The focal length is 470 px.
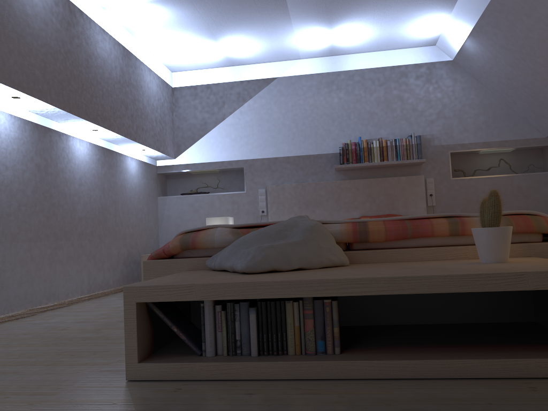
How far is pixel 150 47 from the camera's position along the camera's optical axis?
4.75 meters

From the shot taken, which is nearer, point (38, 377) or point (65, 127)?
point (38, 377)

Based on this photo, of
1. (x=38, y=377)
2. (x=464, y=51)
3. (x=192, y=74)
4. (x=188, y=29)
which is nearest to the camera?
(x=38, y=377)

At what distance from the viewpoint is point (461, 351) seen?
1479 millimetres

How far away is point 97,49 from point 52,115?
74 cm

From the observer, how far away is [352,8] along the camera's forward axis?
13.5 ft

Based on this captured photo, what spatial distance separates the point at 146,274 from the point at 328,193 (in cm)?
308

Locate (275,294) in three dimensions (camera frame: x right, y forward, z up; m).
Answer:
(0.01, 1.48, -0.28)

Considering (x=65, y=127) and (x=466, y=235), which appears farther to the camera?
(x=65, y=127)

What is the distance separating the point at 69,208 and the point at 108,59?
1287mm

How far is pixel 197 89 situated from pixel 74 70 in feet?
6.93

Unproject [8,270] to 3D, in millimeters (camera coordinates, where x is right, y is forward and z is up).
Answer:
(-1649, 2946, -404)

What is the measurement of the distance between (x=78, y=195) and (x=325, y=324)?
2.87 metres

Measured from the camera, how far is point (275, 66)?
530 centimetres

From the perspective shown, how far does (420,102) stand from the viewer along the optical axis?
199 inches

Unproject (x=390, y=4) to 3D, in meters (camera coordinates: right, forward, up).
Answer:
(1.00, 4.08, 1.73)

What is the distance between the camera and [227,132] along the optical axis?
5339 mm

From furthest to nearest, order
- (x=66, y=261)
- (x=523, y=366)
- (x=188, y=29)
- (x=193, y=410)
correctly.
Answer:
1. (x=188, y=29)
2. (x=66, y=261)
3. (x=523, y=366)
4. (x=193, y=410)

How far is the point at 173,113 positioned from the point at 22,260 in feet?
9.12

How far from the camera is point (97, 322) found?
107 inches

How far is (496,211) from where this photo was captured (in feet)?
5.75

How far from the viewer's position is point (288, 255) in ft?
6.06

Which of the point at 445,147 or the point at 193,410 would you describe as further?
the point at 445,147
